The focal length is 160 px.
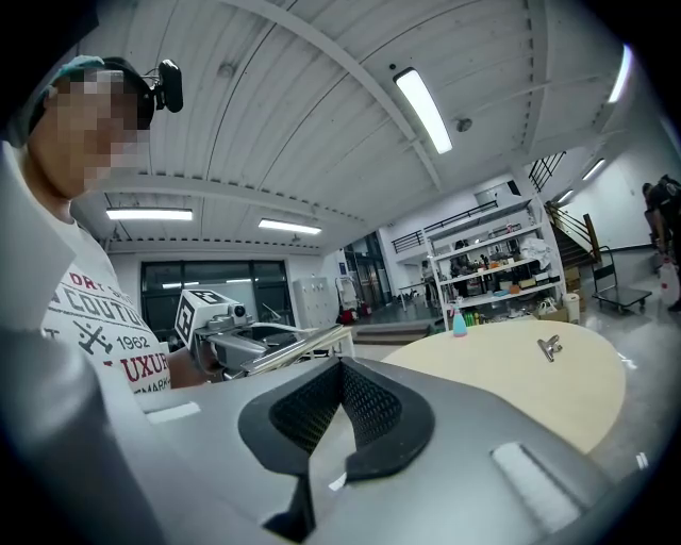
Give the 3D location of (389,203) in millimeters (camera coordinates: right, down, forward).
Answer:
(1008, -1416, 3111)

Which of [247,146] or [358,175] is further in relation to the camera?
[358,175]

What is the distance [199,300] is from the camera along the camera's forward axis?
0.182 m

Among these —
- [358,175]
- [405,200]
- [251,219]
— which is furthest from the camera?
[405,200]

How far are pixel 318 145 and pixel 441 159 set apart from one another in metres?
1.829

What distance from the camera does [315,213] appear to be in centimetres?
269.4

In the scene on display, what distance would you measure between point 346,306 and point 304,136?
13.496 ft

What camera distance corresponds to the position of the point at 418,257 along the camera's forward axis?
5.238 meters

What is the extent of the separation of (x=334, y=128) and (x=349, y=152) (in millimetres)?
409

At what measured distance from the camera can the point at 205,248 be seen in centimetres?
286.2

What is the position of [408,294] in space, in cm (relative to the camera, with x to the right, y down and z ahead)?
(227.5, 75.9, 522.0)

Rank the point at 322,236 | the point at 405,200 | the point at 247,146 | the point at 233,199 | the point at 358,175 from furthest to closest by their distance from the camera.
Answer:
1. the point at 322,236
2. the point at 405,200
3. the point at 358,175
4. the point at 233,199
5. the point at 247,146

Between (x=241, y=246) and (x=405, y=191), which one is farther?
(x=241, y=246)

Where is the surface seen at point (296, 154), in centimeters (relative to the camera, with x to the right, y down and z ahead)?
(-52.0, -135.6, 158.2)

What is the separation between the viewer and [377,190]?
8.454 feet

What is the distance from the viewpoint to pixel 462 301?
2.239m

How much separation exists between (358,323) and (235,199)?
397.1 cm

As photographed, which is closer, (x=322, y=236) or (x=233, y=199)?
(x=233, y=199)

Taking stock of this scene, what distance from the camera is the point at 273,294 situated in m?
3.853

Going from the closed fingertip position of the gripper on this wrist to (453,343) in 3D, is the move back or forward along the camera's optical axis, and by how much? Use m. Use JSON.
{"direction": "forward", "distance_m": 0.607}

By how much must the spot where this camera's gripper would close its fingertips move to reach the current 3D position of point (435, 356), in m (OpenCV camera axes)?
(0.460, 0.350, 0.549)

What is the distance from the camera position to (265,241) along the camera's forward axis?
3561 mm

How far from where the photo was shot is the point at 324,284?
4159 mm

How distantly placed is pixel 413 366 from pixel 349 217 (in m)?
3.182

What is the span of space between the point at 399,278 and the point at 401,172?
3750mm

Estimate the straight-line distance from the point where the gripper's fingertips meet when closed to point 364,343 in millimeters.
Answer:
3526

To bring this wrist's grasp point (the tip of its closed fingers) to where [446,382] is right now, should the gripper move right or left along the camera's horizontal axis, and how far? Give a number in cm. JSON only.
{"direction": "right", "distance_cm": 5.9}
